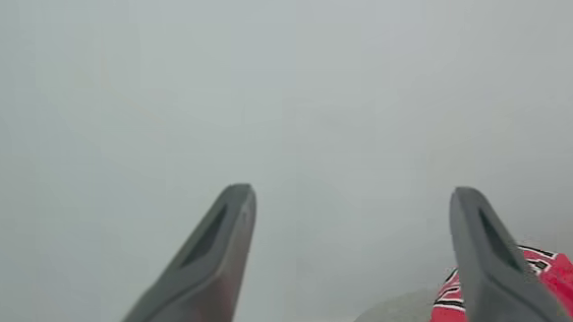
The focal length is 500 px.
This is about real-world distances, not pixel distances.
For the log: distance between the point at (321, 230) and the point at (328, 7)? 0.314 meters
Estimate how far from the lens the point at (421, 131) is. 0.637 meters
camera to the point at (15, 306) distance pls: 0.815 meters
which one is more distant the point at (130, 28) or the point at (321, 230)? the point at (321, 230)
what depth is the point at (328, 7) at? 0.574 meters
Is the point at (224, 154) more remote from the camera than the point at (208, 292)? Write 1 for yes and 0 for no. 1
